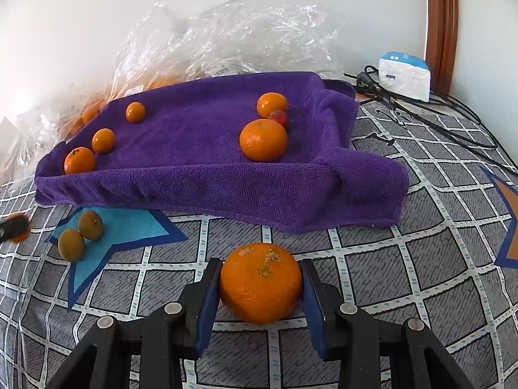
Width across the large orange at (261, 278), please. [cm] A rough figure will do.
4 centimetres.
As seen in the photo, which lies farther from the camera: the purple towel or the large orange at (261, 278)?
The purple towel.
